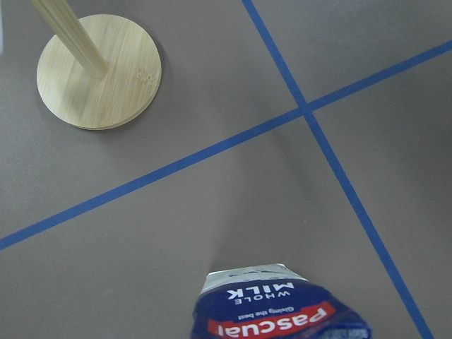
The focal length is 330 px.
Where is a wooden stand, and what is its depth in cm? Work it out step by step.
Location: (99, 71)
Edges: (38, 66), (159, 57)
Apparent size = √((159 - 38)² + (66 - 57)²) = 121 px
Actual size ≈ 12.5 cm
Depth = focal length × actual size / apparent size = 330 × 12.5 / 121 = 34.1 cm
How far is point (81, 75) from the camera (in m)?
0.338
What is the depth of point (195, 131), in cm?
33.9
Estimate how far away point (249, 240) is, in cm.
31.7
